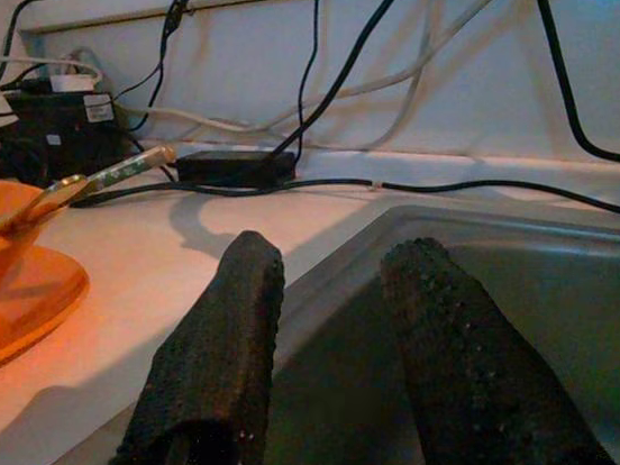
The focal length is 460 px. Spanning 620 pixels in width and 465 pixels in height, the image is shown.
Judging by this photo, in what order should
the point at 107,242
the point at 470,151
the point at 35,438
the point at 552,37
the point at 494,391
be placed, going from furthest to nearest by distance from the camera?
the point at 470,151
the point at 107,242
the point at 552,37
the point at 35,438
the point at 494,391

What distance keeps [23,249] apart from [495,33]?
1.196 ft

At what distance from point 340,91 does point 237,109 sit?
0.144 m

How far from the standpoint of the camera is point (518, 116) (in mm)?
382

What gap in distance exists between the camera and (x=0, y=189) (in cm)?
27.8

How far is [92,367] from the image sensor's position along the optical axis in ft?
0.684

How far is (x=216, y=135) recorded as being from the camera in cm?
55.1

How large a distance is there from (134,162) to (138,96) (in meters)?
0.490

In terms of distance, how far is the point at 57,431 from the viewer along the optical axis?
0.172 metres

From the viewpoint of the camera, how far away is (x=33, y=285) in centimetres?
27.1

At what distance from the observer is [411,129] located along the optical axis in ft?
1.430

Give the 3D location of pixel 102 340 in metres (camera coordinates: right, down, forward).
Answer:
(-0.106, 0.055, 0.230)

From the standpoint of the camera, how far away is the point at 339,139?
18.82 inches

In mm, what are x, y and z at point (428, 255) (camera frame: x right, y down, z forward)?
(24, 5, 92)

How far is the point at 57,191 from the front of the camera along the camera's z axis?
17.4cm

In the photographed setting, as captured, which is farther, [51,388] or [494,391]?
[51,388]

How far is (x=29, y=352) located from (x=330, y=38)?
1.176 ft

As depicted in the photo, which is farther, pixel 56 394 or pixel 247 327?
pixel 56 394

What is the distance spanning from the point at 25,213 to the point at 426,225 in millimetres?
274

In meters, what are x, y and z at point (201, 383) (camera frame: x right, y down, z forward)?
(-0.015, 0.020, 0.061)

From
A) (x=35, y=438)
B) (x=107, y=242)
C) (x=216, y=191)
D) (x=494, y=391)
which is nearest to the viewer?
(x=494, y=391)

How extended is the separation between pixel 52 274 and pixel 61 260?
0.015m

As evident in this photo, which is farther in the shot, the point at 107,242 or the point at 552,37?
the point at 107,242
